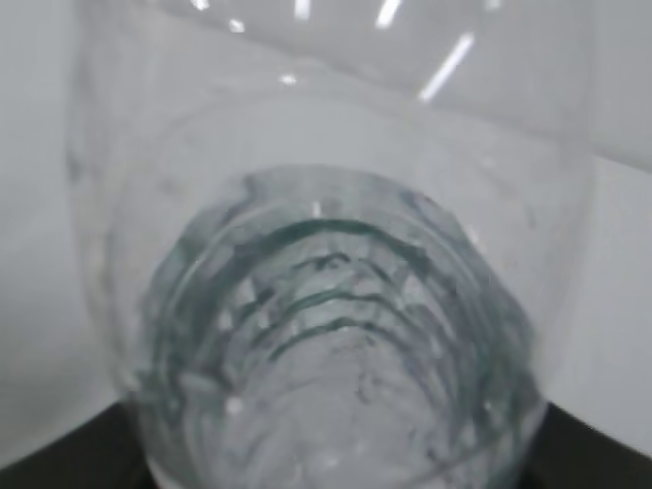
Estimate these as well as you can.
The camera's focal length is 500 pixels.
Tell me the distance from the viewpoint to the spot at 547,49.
It's roughly 38.8 centimetres from the lens.

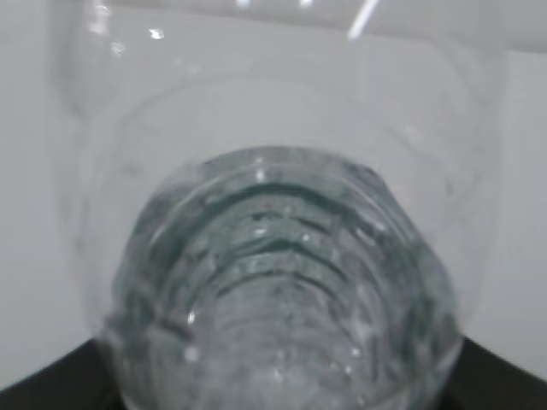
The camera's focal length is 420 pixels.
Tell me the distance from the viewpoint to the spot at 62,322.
It's roughly 16.2 centimetres from the lens.

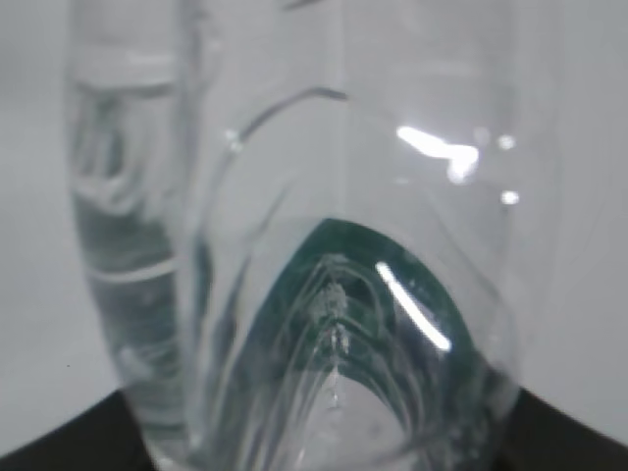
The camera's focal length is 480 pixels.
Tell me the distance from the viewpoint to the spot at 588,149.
It's roughly 35.7 centimetres from the lens.

